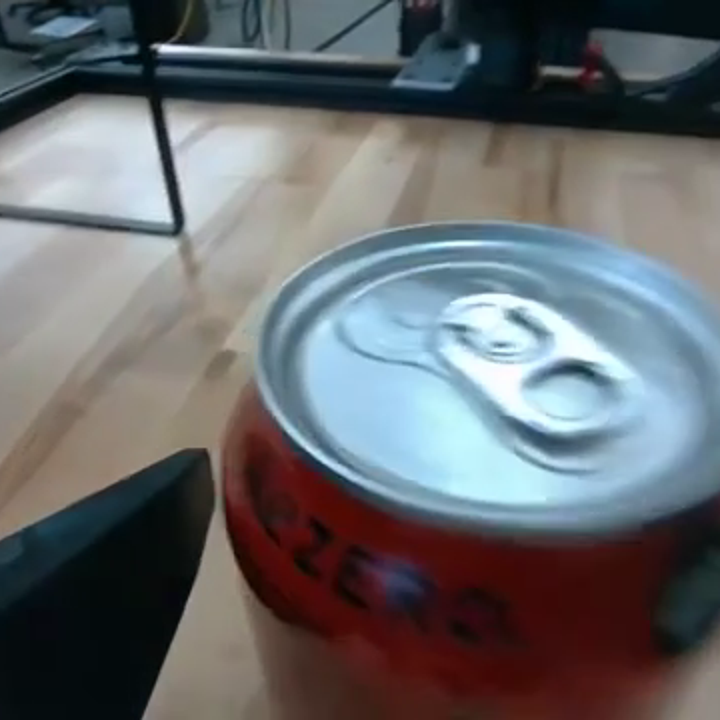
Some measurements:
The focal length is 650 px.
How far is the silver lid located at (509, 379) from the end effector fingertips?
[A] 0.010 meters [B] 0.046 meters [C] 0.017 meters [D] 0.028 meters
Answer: [B] 0.046 meters
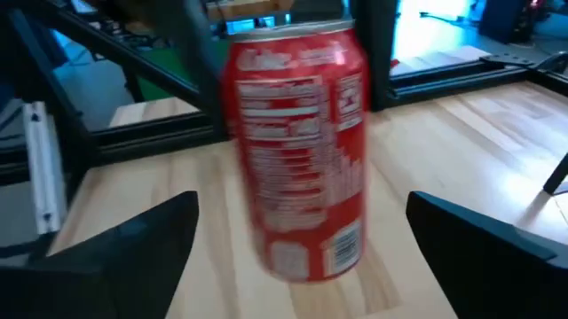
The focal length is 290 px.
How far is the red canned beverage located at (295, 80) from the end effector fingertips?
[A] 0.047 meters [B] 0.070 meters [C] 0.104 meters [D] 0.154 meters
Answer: [A] 0.047 meters
